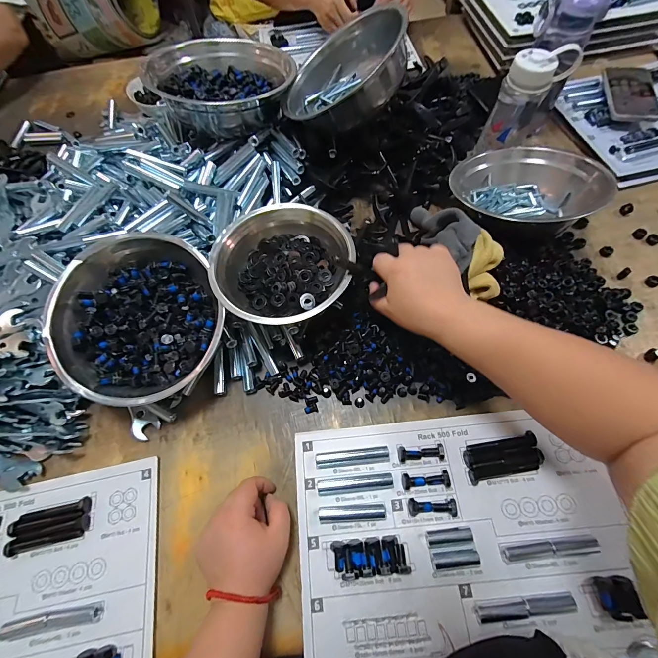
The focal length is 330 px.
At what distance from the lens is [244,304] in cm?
44.6

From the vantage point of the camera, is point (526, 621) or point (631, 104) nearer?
point (526, 621)

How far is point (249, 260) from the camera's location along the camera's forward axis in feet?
1.57

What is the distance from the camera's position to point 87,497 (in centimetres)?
39.8

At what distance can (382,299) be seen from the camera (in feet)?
1.25

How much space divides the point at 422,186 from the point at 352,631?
624mm

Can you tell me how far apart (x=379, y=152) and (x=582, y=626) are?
2.180ft

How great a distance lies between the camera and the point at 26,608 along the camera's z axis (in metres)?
0.35

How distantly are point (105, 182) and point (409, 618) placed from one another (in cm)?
71.1

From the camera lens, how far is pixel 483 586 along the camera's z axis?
34.1 centimetres

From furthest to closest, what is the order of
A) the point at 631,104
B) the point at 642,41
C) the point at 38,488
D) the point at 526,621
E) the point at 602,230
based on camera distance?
1. the point at 642,41
2. the point at 631,104
3. the point at 602,230
4. the point at 38,488
5. the point at 526,621

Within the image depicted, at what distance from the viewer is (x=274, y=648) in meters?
0.33

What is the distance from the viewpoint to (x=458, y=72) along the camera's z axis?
0.74 meters

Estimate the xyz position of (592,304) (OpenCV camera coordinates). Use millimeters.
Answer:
(365, -34, 453)

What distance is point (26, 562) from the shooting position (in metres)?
0.38

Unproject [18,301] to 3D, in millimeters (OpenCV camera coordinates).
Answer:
(-431, -39, 454)

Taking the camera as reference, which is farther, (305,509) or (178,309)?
(178,309)

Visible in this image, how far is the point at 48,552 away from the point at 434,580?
17.21 inches

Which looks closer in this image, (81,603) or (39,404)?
(81,603)

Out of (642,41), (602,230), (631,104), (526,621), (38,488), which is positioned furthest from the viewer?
(642,41)

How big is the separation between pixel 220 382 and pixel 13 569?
301 millimetres

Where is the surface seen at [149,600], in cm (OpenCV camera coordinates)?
(-19.3, 29.2, 35.2)

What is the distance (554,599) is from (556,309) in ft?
1.05
